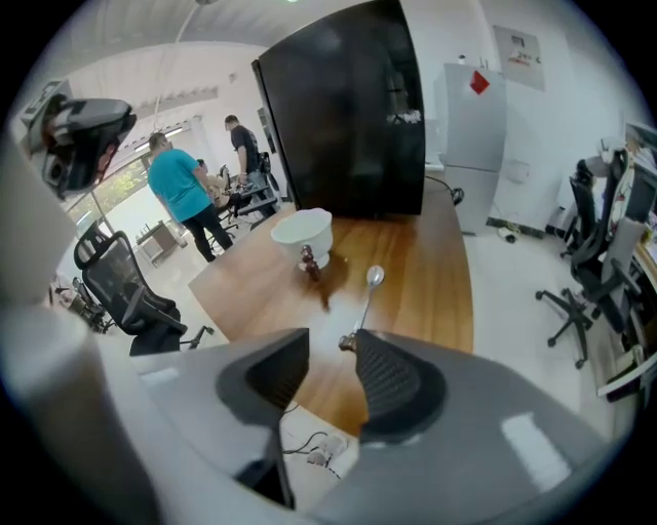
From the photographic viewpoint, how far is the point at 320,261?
0.271 meters

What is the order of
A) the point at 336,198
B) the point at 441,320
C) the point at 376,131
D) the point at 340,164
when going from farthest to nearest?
the point at 336,198 → the point at 340,164 → the point at 376,131 → the point at 441,320

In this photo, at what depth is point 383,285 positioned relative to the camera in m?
0.220

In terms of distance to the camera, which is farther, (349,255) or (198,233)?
(198,233)

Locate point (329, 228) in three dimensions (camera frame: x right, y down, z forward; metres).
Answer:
(-0.003, -0.043, 0.224)

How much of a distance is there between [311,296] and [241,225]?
3.079 metres

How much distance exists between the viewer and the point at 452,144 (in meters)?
0.840

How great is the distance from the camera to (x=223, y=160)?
2.890 meters

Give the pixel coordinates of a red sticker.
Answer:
[479, 81]

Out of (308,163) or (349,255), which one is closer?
(349,255)

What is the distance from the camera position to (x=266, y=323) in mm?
209

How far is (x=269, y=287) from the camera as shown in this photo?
10.49 inches

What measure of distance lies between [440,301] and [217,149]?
462.2 cm

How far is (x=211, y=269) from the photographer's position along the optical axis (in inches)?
14.18

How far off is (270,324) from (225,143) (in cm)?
413.9

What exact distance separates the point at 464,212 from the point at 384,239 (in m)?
1.450

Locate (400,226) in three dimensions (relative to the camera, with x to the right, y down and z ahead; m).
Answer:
(0.159, -0.071, 0.330)

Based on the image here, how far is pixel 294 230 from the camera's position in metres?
0.263
